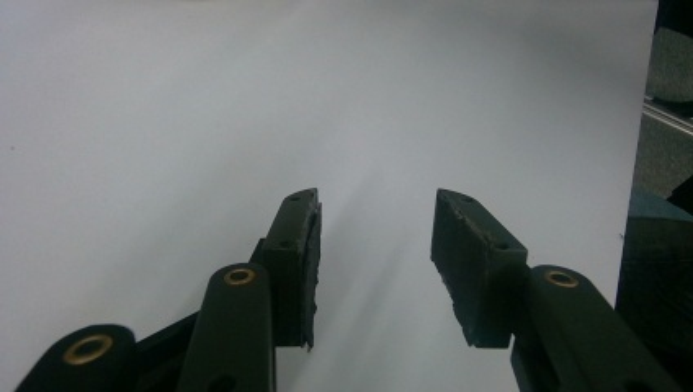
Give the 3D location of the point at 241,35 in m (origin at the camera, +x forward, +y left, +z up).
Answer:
(0.232, 0.069, 0.106)

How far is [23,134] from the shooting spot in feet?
0.60

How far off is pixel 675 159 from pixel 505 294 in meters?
1.30

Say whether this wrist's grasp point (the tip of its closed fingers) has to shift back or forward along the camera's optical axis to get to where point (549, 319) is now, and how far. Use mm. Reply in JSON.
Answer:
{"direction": "back", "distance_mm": 54}

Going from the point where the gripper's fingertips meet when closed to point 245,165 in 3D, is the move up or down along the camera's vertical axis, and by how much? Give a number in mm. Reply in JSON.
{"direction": "up", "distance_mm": 24}

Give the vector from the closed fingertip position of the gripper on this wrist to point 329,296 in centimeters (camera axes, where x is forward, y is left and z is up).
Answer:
(5.0, 1.8, -3.9)

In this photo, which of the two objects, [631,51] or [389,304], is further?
[631,51]

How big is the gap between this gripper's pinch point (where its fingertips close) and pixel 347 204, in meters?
0.07

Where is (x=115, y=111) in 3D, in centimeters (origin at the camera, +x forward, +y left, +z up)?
(19.4, 12.8, 4.7)

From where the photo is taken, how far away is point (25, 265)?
0.505 ft

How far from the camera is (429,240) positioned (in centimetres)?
18.2

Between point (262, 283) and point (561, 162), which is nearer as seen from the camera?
point (262, 283)

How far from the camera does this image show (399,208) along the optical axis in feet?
0.62

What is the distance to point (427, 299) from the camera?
6.60 inches

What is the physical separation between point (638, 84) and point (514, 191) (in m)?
0.15

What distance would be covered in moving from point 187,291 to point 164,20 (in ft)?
0.59

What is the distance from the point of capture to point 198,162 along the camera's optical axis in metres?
0.19

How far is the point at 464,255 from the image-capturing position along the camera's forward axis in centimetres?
8.3

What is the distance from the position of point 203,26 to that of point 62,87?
89mm

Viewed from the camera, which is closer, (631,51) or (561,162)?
(561,162)

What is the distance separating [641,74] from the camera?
26.2 centimetres

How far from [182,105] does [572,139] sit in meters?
0.24

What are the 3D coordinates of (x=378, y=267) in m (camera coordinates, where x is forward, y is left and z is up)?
(0.172, -0.015, -0.034)

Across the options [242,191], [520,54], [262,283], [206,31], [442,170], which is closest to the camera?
[262,283]

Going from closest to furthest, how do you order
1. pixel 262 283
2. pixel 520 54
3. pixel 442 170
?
pixel 262 283 → pixel 442 170 → pixel 520 54

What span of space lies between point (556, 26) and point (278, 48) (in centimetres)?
21.6

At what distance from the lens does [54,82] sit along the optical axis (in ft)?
0.65
